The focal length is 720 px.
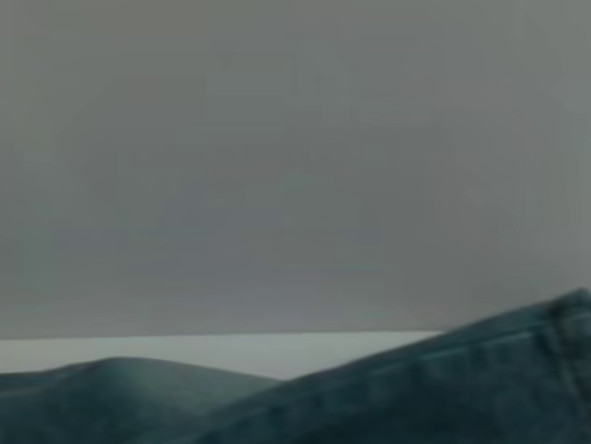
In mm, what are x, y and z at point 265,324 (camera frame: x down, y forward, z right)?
(59, 419, -17)

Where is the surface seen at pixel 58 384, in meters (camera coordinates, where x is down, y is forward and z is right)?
(0.083, 0.375, -0.121)

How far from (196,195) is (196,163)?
1.9 cm

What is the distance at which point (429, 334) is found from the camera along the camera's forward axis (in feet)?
1.27

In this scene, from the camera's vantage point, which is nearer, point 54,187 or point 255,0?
point 255,0

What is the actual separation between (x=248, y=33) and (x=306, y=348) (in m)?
0.17

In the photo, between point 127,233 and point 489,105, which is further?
point 127,233

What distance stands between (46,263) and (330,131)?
197 mm

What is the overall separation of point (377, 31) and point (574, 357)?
0.547 ft

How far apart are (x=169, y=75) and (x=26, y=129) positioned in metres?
0.09

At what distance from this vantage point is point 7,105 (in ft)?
1.19

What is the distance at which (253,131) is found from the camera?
344 mm

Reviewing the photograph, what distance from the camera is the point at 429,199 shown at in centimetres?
34.8

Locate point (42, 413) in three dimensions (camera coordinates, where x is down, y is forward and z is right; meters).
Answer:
(0.095, 0.365, -0.126)

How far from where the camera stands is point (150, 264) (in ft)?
1.35

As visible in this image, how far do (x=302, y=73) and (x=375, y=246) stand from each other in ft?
0.33

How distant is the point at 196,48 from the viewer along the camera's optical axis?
0.32 meters

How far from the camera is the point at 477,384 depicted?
321 millimetres

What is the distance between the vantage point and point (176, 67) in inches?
13.05

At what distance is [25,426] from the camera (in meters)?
0.36

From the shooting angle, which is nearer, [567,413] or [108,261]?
[567,413]
